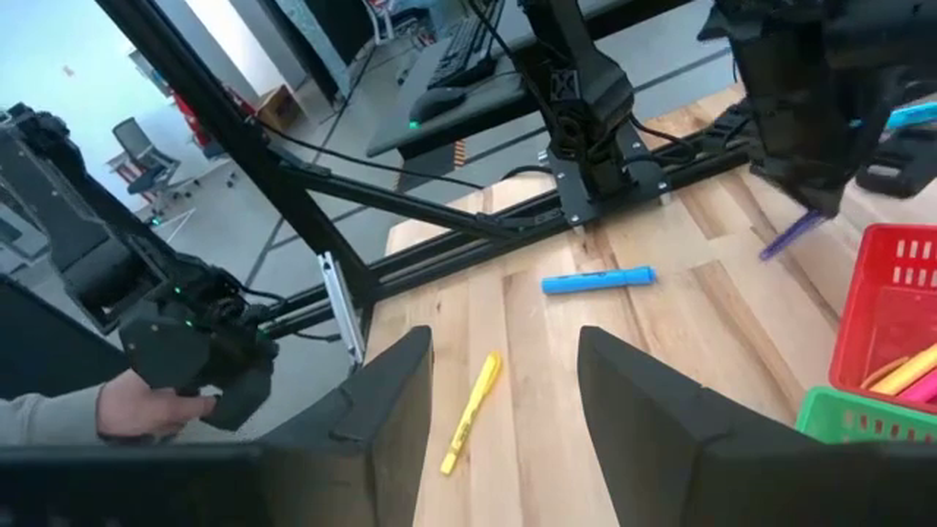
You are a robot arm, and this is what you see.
If this scene were split into depth-ordered layers for compositing, would the layer for the pink marker at pixel (923, 390) sit above the layer for the blue marker at pixel (630, 277)? yes
To guard the pink marker at pixel (923, 390) against a sideways collision with the blue marker at pixel (630, 277), on which side of the pink marker at pixel (923, 390) should a bumper go, left or right? left
If the photo is cropped starting at the lower edge, would the pink marker at pixel (923, 390) be removed before the blue marker at pixel (630, 277)? yes
If this shot were displayed mirrored, like a selfie preview, is the pink marker at pixel (923, 390) on the right or left of the blue marker at pixel (630, 277)? left
To come at the purple marker at pixel (811, 218) from its side facing the gripper, should you approach it from its right or left, in the camera's view? left
Sorting items by how far they are from the camera, closest first, does the blue marker at pixel (630, 277) come after the pink marker at pixel (923, 390)? yes
